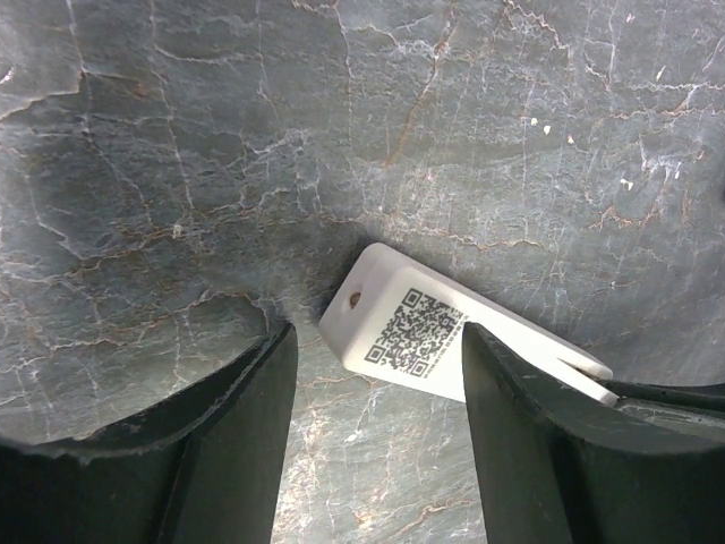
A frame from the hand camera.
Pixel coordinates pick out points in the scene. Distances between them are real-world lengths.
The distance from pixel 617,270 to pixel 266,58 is 18.3 centimetres.
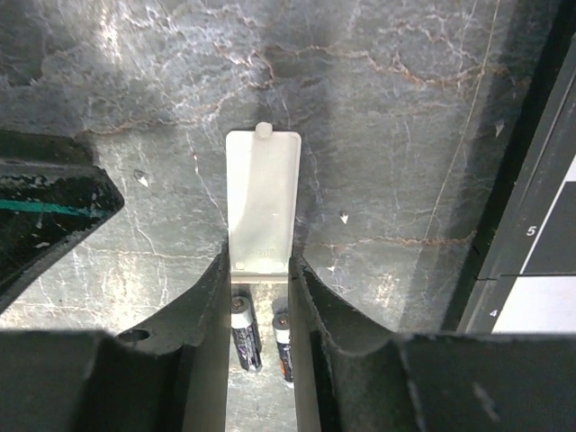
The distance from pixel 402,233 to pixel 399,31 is 7.1 centimetres.
